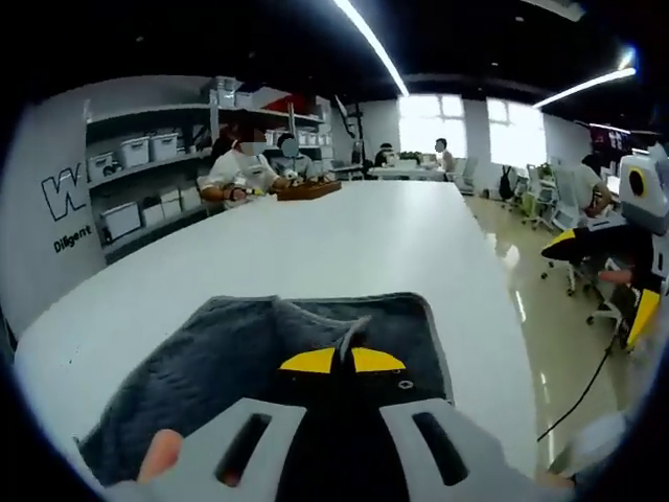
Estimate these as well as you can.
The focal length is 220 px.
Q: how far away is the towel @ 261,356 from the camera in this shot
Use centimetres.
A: 20.0 centimetres from the camera.
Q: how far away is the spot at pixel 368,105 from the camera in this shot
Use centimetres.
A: 508.2 centimetres from the camera.
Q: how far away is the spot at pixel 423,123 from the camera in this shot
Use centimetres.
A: 468.1 centimetres from the camera.
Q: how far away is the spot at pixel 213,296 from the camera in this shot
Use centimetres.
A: 33.1 centimetres from the camera.
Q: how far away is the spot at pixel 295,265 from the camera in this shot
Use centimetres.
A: 41.9 centimetres from the camera.
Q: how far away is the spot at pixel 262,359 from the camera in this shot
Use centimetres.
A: 19.6 centimetres from the camera.
